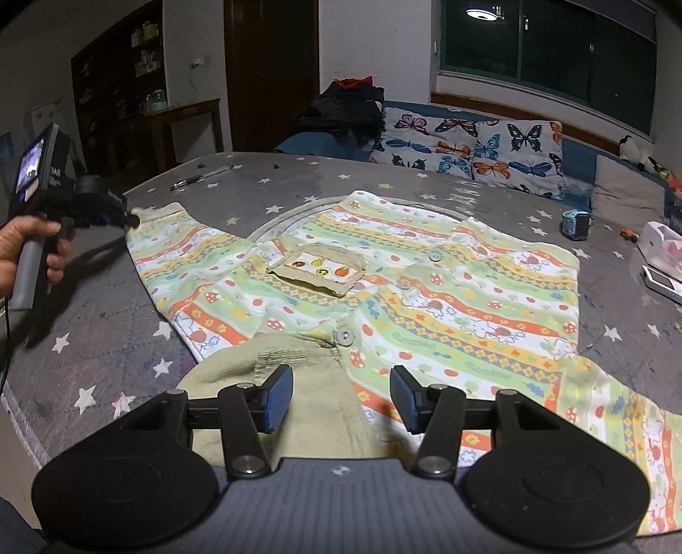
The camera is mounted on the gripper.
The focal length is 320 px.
The estimated depth of the spot at pixel <421, 113> from the camera is 168 cm.
The spot at pixel <427, 218> appears at a camera distance of 40 cm.
Between the spot at pixel <427, 218> and the spot at pixel <496, 107>, the distance is 210 cm.
The distance between the lens and the spot at pixel <496, 107> is 178 cm.
Going straight from the spot at pixel <565, 148> to the spot at pixel <486, 264> covers 189 cm.
The distance from the camera to the spot at pixel <486, 264> is 30 cm.
